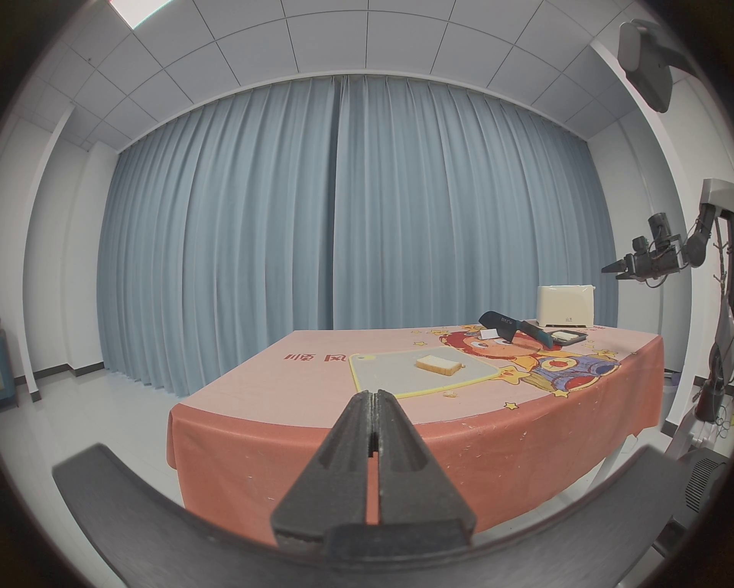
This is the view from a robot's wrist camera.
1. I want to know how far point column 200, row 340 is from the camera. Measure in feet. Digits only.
4.1
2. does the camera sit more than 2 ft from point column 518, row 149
yes
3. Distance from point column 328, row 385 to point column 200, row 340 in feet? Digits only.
5.1
